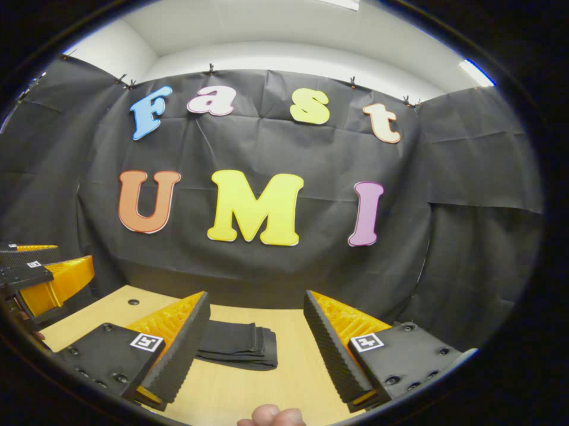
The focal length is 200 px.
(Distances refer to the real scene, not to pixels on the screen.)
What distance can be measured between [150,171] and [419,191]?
53.94 inches

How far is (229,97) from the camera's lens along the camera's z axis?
75.8cm

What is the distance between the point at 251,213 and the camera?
2.388 feet

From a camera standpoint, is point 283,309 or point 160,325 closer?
point 160,325

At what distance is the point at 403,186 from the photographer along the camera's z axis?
0.859 meters

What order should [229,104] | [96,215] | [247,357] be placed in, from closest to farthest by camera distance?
[247,357] < [96,215] < [229,104]

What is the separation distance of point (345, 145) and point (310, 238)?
524 mm

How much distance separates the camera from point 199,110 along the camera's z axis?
72.5 centimetres

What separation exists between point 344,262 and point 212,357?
0.665 meters

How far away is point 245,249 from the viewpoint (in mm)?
719

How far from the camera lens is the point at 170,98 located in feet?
2.232

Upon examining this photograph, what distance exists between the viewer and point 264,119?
77.8 centimetres

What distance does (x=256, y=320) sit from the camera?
2.073ft

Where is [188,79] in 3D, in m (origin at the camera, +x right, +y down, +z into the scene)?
(-0.489, -0.856, 0.700)

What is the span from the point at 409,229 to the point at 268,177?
776 millimetres

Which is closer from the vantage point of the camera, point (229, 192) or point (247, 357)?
point (247, 357)

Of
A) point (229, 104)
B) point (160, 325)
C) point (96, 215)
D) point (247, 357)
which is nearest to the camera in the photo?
point (160, 325)

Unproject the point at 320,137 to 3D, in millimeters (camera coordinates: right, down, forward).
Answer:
(180, -397, 816)

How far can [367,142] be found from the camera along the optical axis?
0.852m

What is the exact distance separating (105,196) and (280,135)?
0.866 meters

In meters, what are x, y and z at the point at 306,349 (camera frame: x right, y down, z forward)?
(0.095, 0.508, 0.471)

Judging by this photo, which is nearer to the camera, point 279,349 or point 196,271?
point 279,349

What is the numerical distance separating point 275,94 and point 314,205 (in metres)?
0.663
